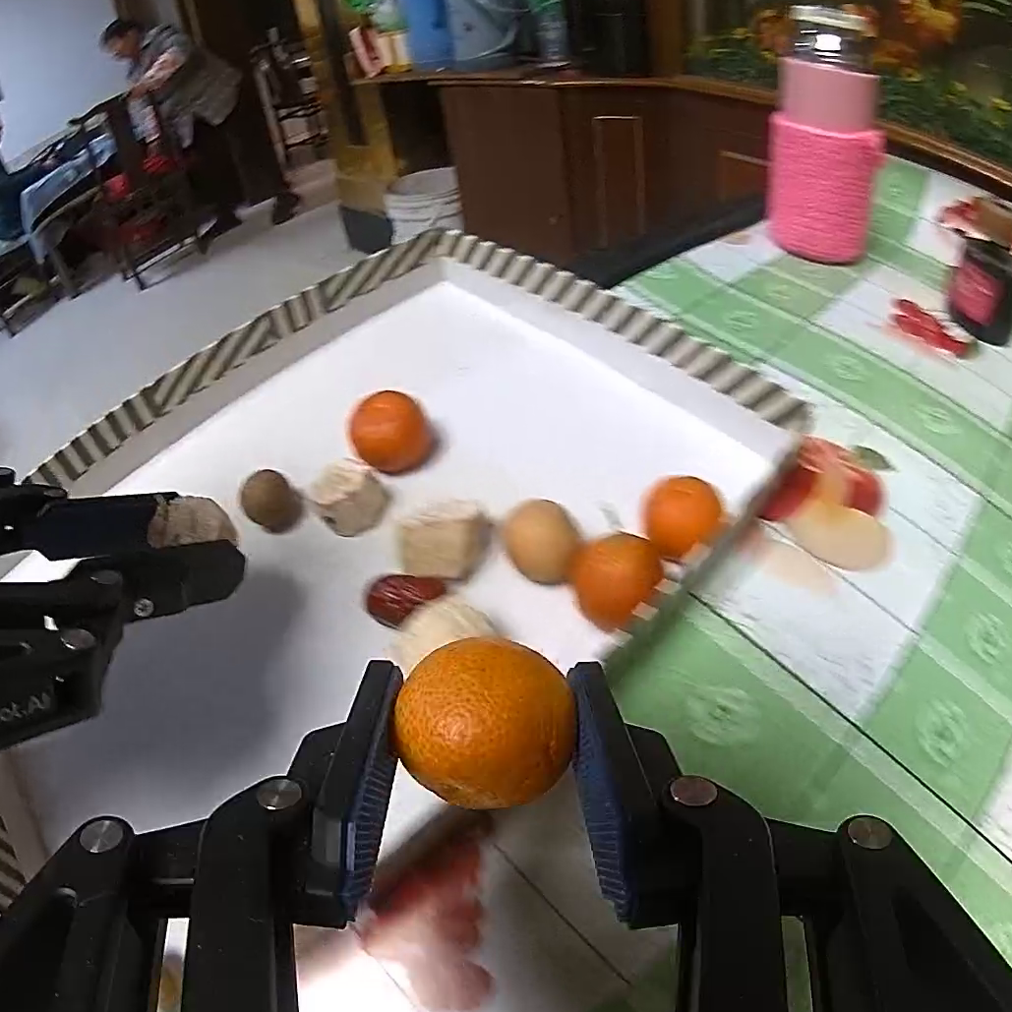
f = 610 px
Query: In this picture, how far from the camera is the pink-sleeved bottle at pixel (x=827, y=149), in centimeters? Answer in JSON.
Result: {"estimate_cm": 28.6}
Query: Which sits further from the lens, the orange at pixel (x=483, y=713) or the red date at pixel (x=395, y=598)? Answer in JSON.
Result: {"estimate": "red date"}
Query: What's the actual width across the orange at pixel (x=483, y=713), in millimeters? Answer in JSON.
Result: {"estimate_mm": 33}
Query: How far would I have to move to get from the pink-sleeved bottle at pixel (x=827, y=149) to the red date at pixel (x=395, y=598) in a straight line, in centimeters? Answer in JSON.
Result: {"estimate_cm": 37.4}
